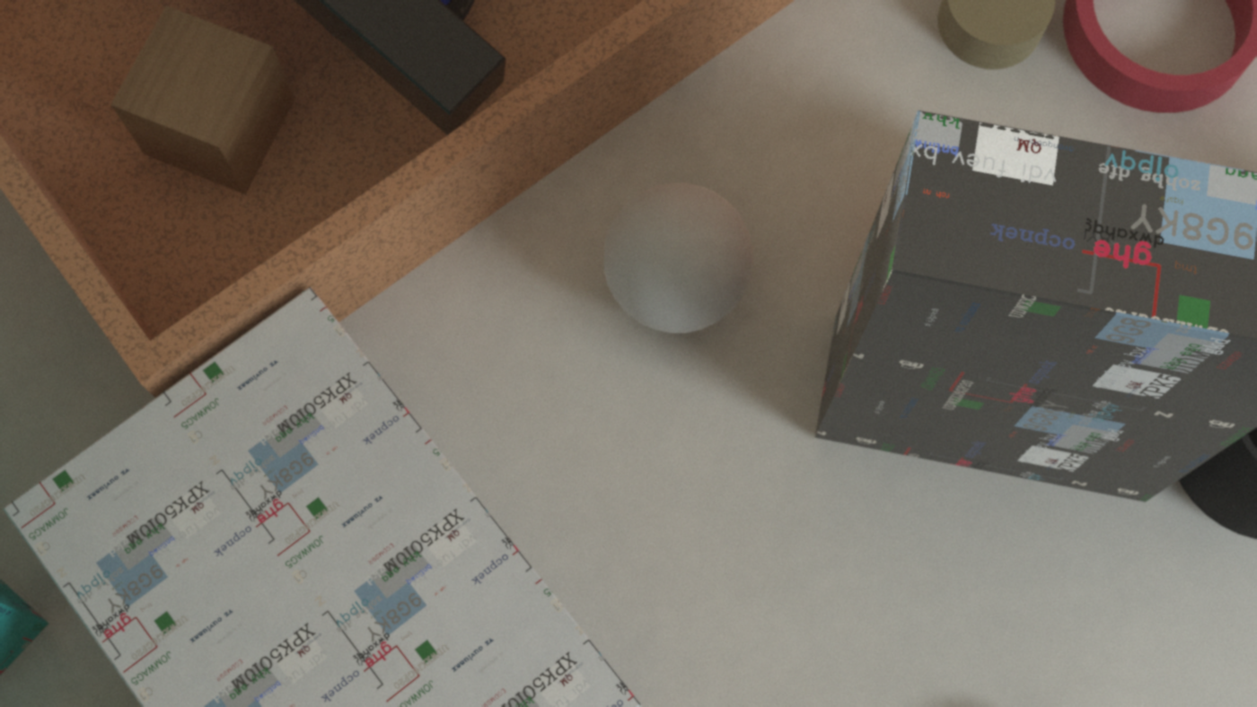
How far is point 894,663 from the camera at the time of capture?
705 mm

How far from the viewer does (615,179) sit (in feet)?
2.533

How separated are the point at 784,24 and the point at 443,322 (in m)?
0.223

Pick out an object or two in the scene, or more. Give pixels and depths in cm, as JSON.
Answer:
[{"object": "box", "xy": [1050, 310], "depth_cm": 53.2}]

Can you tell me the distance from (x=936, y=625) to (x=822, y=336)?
0.460 feet

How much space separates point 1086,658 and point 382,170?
1.275 feet

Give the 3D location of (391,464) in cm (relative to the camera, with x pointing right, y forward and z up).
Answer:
(-9.6, 66.2, -4.5)

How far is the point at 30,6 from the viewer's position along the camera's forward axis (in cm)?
79.4

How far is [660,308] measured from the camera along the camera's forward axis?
2.304 feet

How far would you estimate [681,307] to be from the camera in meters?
0.701

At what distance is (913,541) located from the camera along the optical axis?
721mm

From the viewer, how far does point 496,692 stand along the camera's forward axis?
63.5 centimetres

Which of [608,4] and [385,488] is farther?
[608,4]

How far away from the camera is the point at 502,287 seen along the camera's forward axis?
0.756m

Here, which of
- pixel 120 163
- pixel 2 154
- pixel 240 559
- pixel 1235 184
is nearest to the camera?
pixel 1235 184

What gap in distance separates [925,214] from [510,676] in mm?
247

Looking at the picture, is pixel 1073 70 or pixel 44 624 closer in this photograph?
pixel 44 624

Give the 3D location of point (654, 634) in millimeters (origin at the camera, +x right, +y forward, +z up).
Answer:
(12, 708, -122)
